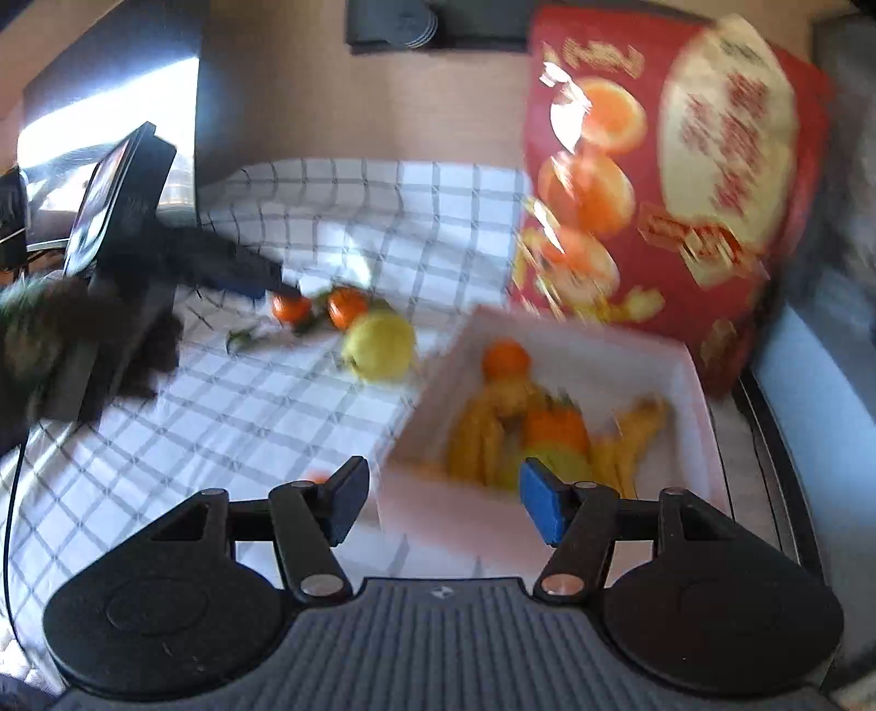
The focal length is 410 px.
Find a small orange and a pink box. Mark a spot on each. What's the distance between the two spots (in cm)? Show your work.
Small orange: at (506, 359), depth: about 33.3 cm
Pink box: at (603, 366), depth: about 33.4 cm
Difference across the image: about 8.6 cm
Depth difference = 33.4 - 33.3 = 0.1 cm
Straight-line distance = sqrt(difference across the image^2 + depth difference^2) = sqrt(8.6^2 + 0.1^2) = 8.6 cm
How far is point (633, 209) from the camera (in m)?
0.288
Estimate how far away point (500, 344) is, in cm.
34.5
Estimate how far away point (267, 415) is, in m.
0.319
